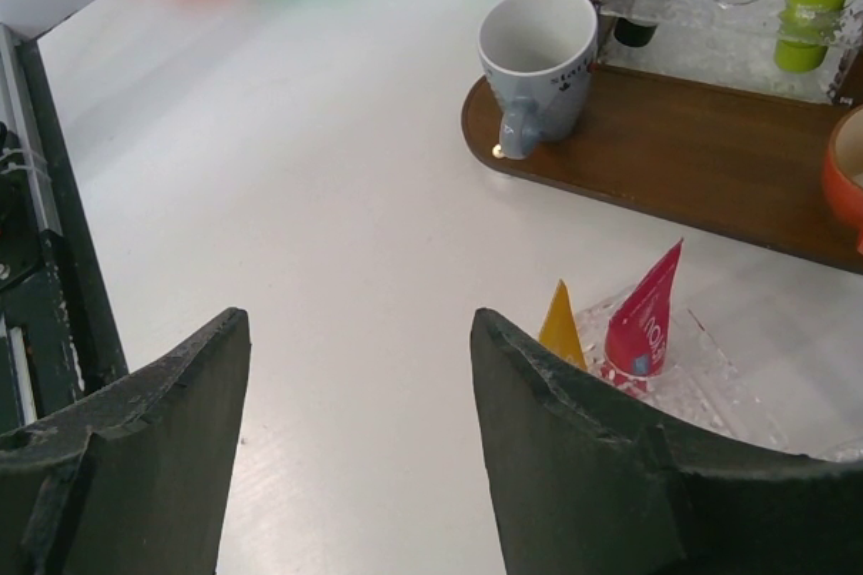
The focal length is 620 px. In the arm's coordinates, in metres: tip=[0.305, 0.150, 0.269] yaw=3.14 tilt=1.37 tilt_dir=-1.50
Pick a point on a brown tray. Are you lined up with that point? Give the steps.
Brown tray: at (701, 154)
Where the gripper would land, going straight down: (512, 460)
Gap right in the image ≈ 0.141 m
Gap up in the image ≈ 0.174 m
Image right, in the arm's axes = (cos(yaw), sin(yaw)) = (cos(3.14), sin(3.14)) = (-1.000, 0.002)
Image up, in the arm's axes = (-sin(yaw), cos(yaw)) = (-0.002, -1.000)
Move = gap right * image right + gap up * image up = 0.141 * (-1.000, 0.002) + 0.174 * (-0.002, -1.000) = (-0.141, -0.174) m
Goal = tip + move = (0.305, 0.150) + (-0.141, -0.174) = (0.164, -0.024) m
Distance to move = sqrt((-0.141)^2 + (-0.174)^2) = 0.224 m
Lined up (within 0.02 m)? 0.224 >= 0.02, so no
